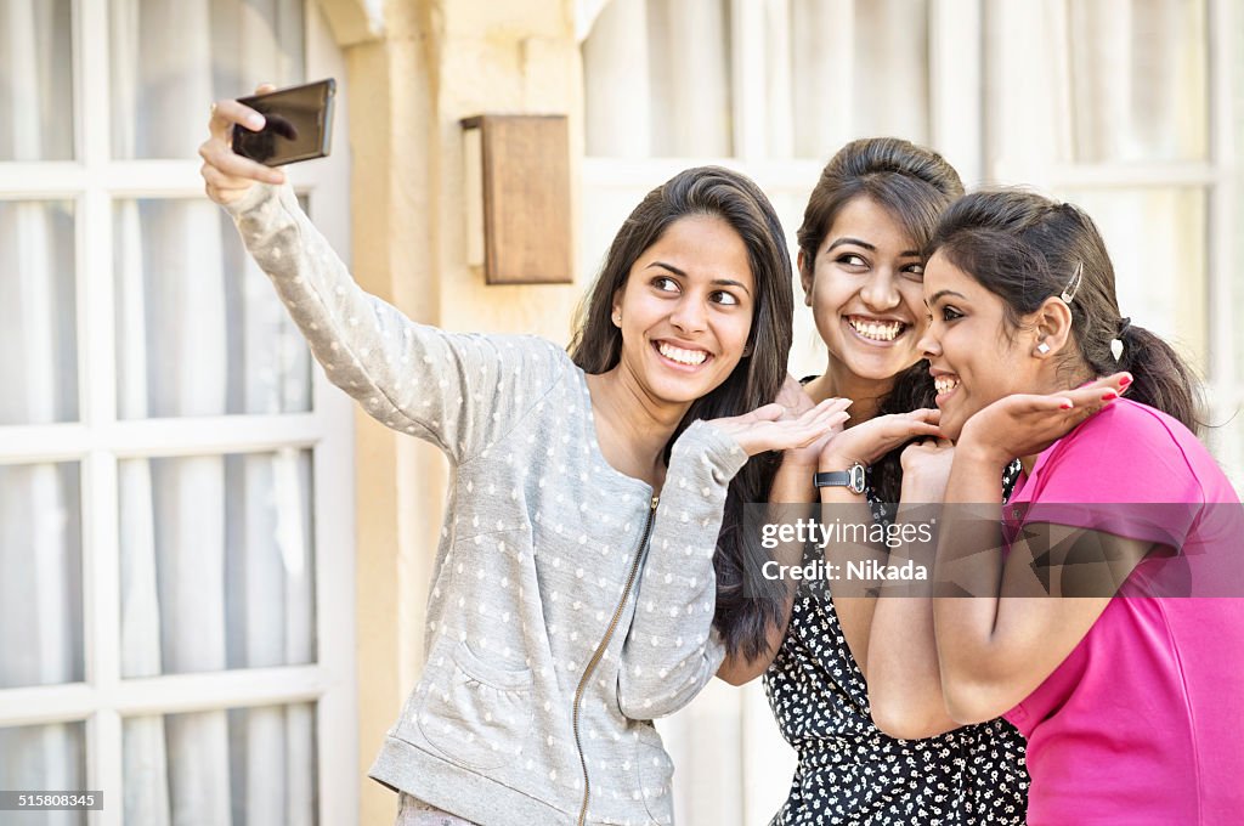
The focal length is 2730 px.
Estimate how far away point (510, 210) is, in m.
5.484
